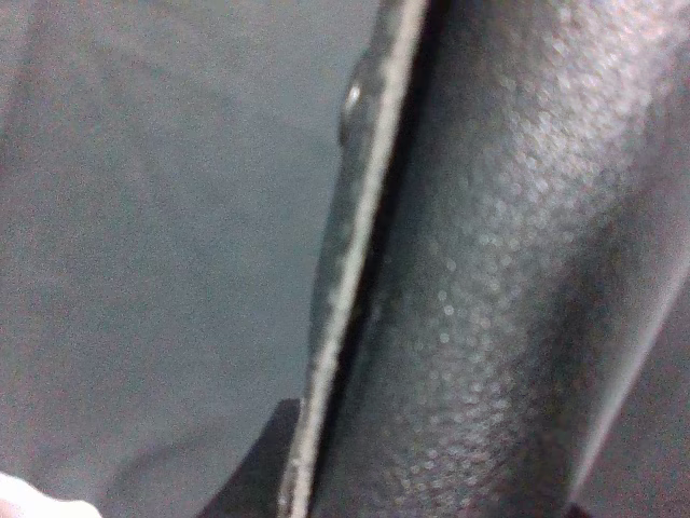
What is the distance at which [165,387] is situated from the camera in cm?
32.1

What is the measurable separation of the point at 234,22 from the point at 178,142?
0.184 ft

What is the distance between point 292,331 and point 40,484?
0.15 metres

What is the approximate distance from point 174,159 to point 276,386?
0.388ft

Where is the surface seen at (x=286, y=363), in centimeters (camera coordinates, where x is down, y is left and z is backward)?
(5.0, 2.9, -31.7)

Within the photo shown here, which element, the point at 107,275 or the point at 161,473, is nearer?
the point at 107,275

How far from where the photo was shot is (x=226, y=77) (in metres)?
0.28

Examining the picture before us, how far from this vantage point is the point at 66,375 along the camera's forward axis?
0.32 meters

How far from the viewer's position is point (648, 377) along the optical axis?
31.6 cm

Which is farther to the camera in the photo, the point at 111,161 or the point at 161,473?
the point at 161,473

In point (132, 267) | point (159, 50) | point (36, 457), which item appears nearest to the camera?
point (159, 50)

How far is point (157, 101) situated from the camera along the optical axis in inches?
11.12

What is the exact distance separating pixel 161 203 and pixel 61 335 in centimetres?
8.2

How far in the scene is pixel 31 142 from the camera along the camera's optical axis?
11.37 inches

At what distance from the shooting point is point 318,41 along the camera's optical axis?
10.81 inches

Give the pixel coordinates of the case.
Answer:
(486, 271)

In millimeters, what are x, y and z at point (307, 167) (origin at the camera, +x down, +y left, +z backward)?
(-41, 17, -290)

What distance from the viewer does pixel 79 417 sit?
0.33 meters
